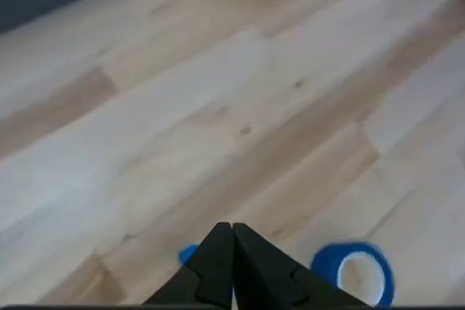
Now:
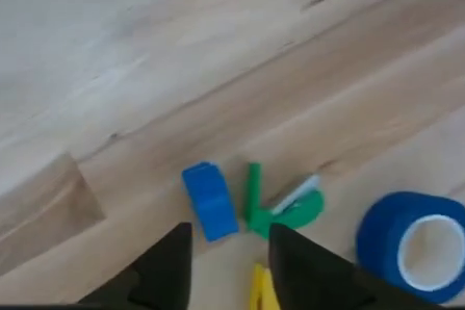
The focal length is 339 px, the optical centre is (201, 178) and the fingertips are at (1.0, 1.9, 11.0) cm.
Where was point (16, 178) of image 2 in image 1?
[58, 276]
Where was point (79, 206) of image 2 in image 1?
[107, 289]
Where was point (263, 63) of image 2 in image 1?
[219, 173]
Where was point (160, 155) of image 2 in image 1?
[161, 244]
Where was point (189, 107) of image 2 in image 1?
[176, 209]
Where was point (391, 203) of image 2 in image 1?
[326, 251]
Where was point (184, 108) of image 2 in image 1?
[172, 210]
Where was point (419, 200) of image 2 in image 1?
[342, 245]
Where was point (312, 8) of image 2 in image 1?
[242, 137]
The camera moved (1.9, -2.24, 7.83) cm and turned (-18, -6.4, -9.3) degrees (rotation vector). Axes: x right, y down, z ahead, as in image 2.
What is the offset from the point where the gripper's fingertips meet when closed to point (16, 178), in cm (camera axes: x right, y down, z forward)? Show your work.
In image 1: (58, 276)
Lens distortion: small
With the camera's turn undone = (58, 276) rotated by (18, 6.4, 9.3) degrees = (100, 146)
Shift in x = 100 - 16 = 84 px
Pixels from centre = 100 - 201 = -101 px
Depth = (focal length * move right - pixels from centre * move ahead) / shift = (339 * 1.9 - (-101) * 7.83) / 84 = (644.1 - (-790.83)) / 84 = 1434.93 / 84 = 17.1 cm
Right of the camera ≈ -9.5 cm
Down from the camera ≈ 0.0 cm
From the fingertips = (right, down, depth) - fingertips = (-9.5, 0.0, 17.1) - (1.0, 1.9, 11.0) = (-10.5, -1.9, 6.1) cm
Between the fingers? no
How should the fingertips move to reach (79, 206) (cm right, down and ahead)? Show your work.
In image 1: (107, 289)
Lens distortion: small
With the camera's turn undone = (107, 289) rotated by (18, 6.4, 9.3) degrees = (143, 165)
Shift in x = 143 - 79 = 64 px
Pixels from centre = 143 - 201 = -58 px
Depth = (focal length * move right - pixels from centre * move ahead) / shift = (339 * 1.9 - (-58) * 7.83) / 64 = (644.1 - (-454.14)) / 64 = 1098.24 / 64 = 17.2 cm
Right of the camera = (x - centre x) * depth / focal length = (79 - 201) * 17.2 / 339 = -6.2 cm
Down from the camera = (y - centre y) * depth / focal length = (206 - 178) * 17.2 / 339 = 1.4 cm
From the fingertips = (right, down, depth) - fingertips = (-6.2, 1.4, 17.2) - (1.0, 1.9, 11.0) = (-7.2, -0.5, 6.2) cm
Between the fingers? no
